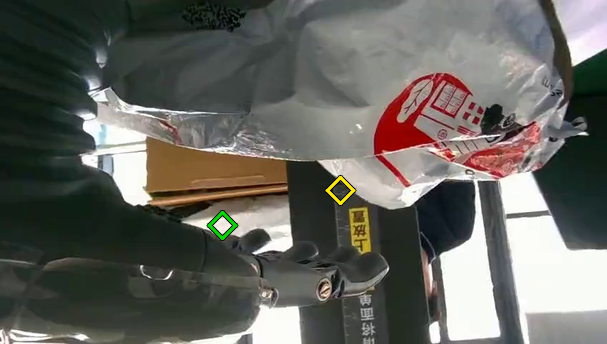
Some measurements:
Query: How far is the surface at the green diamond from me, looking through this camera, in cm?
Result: Estimated at 45.2 cm.
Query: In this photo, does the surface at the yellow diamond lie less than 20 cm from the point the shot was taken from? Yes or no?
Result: No.
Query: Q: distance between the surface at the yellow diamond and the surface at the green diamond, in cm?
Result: Just about 18.1 cm.
